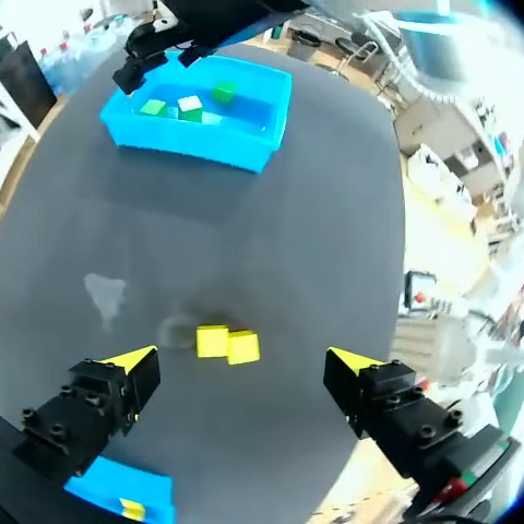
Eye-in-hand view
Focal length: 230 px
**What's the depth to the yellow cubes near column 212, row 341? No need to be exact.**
about 23 centimeters

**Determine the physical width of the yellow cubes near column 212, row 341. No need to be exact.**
about 3 centimeters

